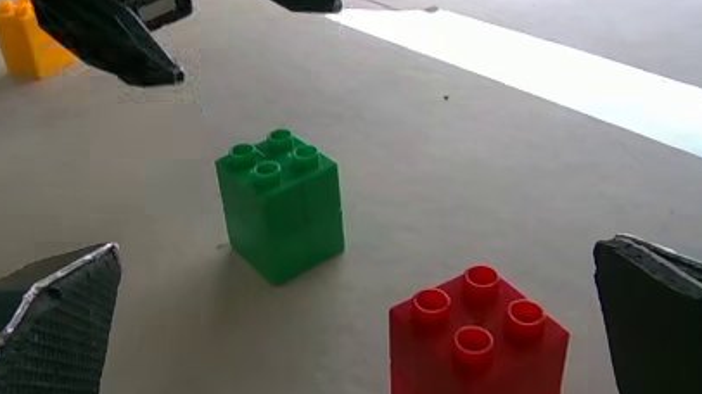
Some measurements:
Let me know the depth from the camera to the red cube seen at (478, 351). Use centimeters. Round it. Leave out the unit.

15

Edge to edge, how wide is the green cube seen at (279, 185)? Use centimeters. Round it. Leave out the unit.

4

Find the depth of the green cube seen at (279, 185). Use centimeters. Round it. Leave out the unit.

23

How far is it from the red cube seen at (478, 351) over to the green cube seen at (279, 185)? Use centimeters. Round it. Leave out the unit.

10

